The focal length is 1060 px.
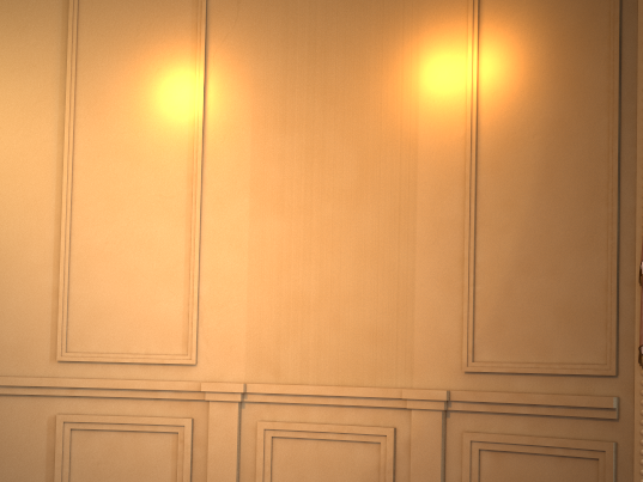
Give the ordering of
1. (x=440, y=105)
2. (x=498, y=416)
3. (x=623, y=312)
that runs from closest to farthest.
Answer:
(x=623, y=312)
(x=498, y=416)
(x=440, y=105)

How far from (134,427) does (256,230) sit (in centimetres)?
115

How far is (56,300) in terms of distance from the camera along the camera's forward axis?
525 centimetres

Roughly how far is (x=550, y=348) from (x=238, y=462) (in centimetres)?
159

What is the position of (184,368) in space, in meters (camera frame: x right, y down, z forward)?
(-0.67, 0.63, 5.19)

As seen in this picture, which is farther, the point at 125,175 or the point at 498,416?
the point at 125,175

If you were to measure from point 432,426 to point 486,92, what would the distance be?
150 cm

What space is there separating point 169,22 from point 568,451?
2.85m

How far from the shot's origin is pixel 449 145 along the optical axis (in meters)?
4.89

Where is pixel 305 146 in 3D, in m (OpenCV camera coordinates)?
(-0.08, -0.46, 5.19)

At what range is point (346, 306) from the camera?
5016 mm

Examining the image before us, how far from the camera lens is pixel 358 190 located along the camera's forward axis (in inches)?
199

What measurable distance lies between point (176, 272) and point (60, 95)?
108 centimetres

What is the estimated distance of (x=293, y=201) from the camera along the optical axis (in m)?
5.17

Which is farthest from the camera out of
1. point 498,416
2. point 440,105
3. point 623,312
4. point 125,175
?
point 125,175

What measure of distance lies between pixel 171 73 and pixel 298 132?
0.74 metres

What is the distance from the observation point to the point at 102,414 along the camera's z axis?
5.19 m

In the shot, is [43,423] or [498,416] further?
[43,423]

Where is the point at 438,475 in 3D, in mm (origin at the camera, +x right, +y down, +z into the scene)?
(518, 1038, 4674)

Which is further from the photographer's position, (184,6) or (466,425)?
(184,6)

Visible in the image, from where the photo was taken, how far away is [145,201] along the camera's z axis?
5.31 metres

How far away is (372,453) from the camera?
16.0ft

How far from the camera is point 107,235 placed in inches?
208
